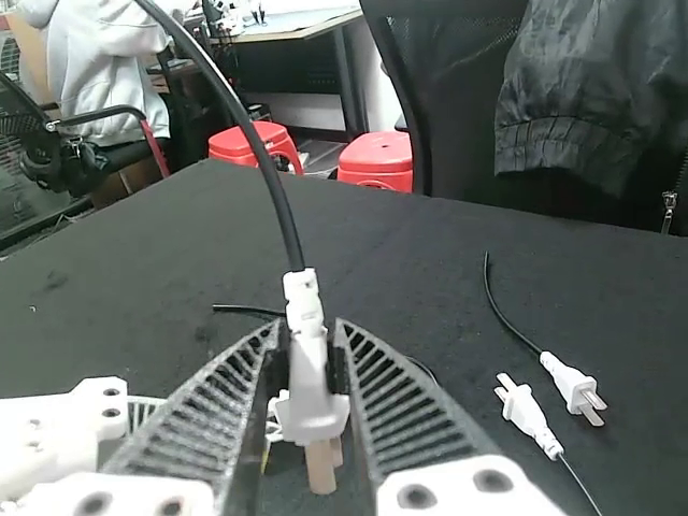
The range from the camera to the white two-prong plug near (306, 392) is 12.4 cm.
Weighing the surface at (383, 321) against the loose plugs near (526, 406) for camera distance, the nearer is the loose plugs near (526, 406).
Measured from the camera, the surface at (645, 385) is 27.7 cm away.
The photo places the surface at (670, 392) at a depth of 27.0 cm.
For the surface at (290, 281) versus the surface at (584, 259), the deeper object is the surface at (584, 259).
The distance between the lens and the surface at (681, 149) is 41.1 cm.
